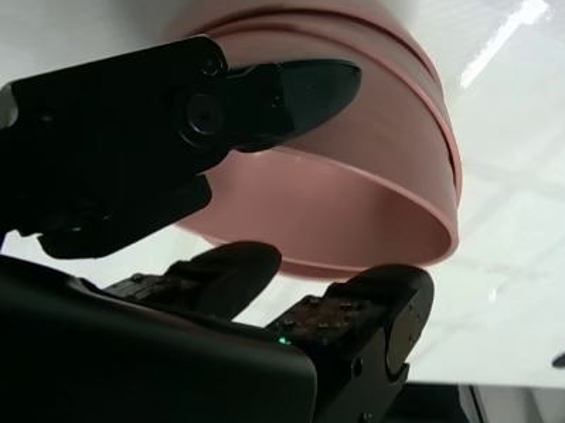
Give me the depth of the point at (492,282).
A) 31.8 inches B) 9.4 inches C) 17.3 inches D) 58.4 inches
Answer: C)
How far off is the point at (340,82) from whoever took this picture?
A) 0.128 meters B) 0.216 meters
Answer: A)
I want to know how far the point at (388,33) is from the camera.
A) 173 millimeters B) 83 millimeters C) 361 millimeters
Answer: A)
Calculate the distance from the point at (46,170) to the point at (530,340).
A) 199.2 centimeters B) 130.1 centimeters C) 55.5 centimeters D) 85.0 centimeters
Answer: C)
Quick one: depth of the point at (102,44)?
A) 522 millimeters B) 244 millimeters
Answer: B)
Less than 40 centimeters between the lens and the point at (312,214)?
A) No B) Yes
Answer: B)
